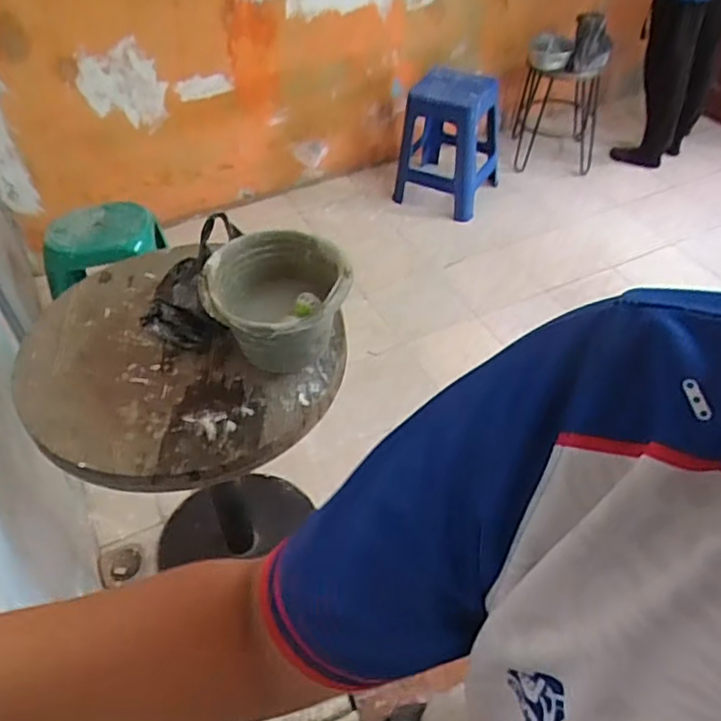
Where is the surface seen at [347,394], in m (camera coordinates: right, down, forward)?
(-0.038, 0.102, 1.960)

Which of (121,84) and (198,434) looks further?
(121,84)

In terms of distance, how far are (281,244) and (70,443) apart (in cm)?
47.7

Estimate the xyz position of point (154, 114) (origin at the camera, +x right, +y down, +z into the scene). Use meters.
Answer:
(-0.812, -0.970, 2.611)

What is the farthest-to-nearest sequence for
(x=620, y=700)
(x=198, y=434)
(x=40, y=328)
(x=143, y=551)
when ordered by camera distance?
(x=143, y=551)
(x=40, y=328)
(x=198, y=434)
(x=620, y=700)

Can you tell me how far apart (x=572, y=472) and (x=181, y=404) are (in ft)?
3.119

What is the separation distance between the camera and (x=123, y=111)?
8.423 ft

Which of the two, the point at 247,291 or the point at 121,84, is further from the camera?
the point at 121,84

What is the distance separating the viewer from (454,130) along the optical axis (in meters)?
2.684

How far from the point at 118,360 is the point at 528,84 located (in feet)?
7.174

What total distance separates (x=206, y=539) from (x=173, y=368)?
0.811 meters

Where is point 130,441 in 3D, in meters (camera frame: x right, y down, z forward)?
(-0.365, 0.128, 1.052)

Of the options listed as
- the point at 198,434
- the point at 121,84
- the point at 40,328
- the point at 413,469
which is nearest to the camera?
the point at 413,469

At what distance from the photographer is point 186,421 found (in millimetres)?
1083

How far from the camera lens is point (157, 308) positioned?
1.231 metres

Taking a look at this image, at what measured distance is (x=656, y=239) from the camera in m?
2.615

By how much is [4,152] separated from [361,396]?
1.692 metres

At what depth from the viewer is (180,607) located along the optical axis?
36.4 centimetres

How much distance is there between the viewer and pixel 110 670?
0.341 m

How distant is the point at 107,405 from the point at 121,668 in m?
0.829

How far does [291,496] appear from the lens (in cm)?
180.2

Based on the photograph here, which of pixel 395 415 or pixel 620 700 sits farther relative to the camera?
pixel 395 415

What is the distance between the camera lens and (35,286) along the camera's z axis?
2604mm
